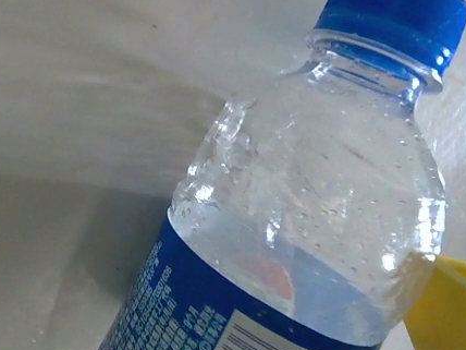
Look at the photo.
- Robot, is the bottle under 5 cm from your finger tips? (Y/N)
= Y.
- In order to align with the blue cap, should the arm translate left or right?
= right
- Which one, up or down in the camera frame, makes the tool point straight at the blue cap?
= up
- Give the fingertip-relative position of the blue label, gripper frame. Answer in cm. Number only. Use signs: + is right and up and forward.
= (+0.1, -0.1, -1.1)
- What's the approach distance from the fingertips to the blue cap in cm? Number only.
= 1.6
